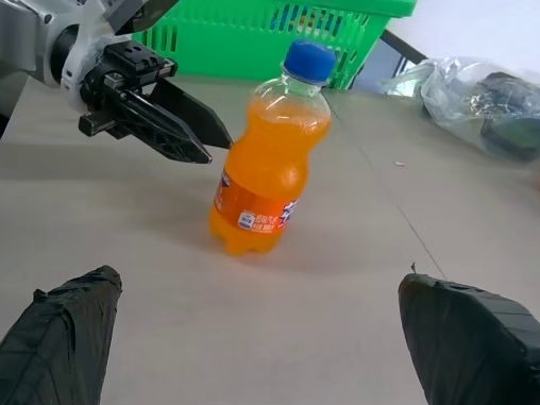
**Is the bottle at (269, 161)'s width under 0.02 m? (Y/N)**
N

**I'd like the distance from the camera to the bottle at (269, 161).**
27.0 cm

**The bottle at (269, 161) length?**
15.6 cm

